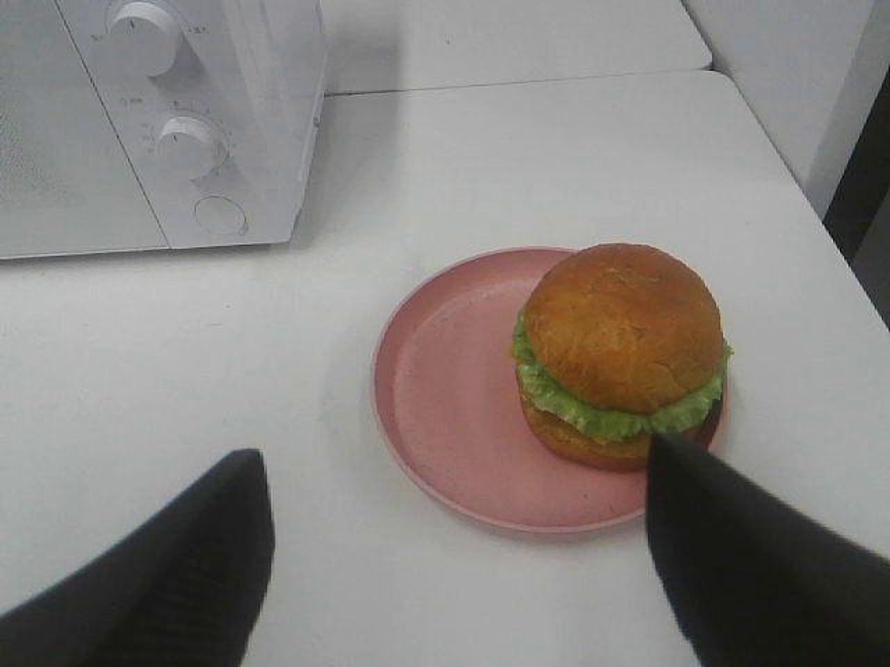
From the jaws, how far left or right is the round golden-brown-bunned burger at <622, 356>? 90 mm right
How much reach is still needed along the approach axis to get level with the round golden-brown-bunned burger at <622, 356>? 204 mm
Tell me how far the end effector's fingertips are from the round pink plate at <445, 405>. 304 mm
